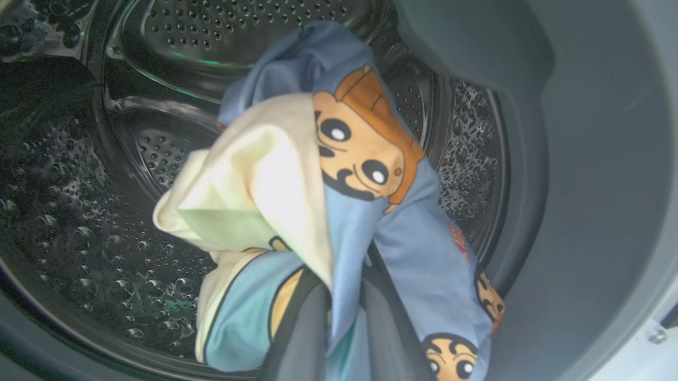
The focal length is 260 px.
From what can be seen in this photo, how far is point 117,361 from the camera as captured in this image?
16.3 centimetres
